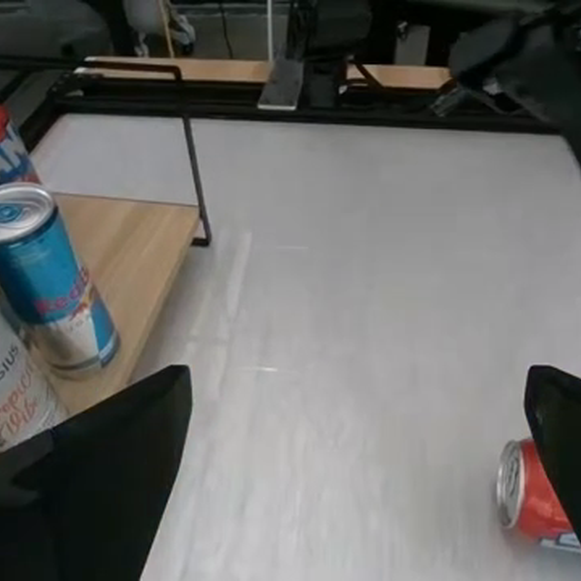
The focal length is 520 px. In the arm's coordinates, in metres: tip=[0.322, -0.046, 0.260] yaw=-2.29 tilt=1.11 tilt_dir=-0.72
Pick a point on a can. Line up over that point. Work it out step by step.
Can: pixel (531, 493)
Where the gripper would land: below the picture
Gap right in the picture ≈ 0.120 m
Gap up in the picture ≈ 0.064 m
Picture right, in the arm's axes = (cos(yaw), sin(yaw)) = (cos(-2.29), sin(-2.29)) = (-0.659, -0.752)
Picture up, in the arm's axes = (-sin(yaw), cos(yaw)) = (0.752, -0.659)
Move = gap right × picture right + gap up × picture up = 0.120 × (-0.659, -0.752) + 0.064 × (0.752, -0.659) = (-0.031, -0.132) m
Target = tip + move = (0.322, -0.046) + (-0.031, -0.132) = (0.291, -0.178) m
Length of the move = √((-0.031)² + (-0.132)²) = 0.136 m
Lined up to begin with (within 0.02 m)? 0.136 ≥ 0.02, so no
